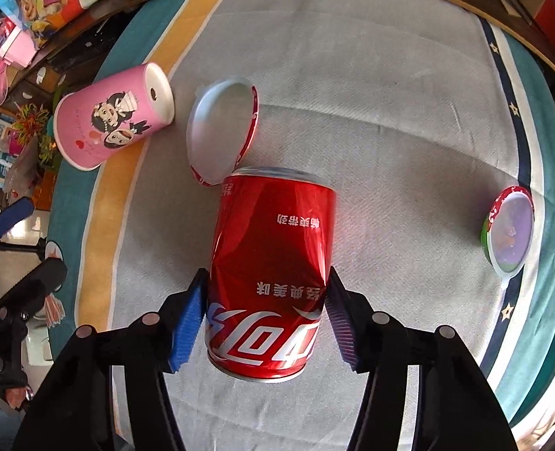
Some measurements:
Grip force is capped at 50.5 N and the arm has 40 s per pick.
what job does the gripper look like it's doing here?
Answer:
It seems to be picking up or placing a red can on the cloth-covered surface.
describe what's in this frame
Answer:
A black two-finger gripper is around a red can on a grey cloth with striped borders, with a pink cartoon cup and two open round containers nearby.
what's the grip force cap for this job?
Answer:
50.5 N
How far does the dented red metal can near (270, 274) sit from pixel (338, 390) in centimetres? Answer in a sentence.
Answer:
Pixel (338, 390) and the dented red metal can near (270, 274) are 11.2 cm apart.
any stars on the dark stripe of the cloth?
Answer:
Yes, there are small stars along the dark stripe.
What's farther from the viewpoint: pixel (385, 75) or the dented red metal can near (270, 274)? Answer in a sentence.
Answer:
Of pixel (385, 75) and the dented red metal can near (270, 274), the camera is farther from pixel (385, 75).
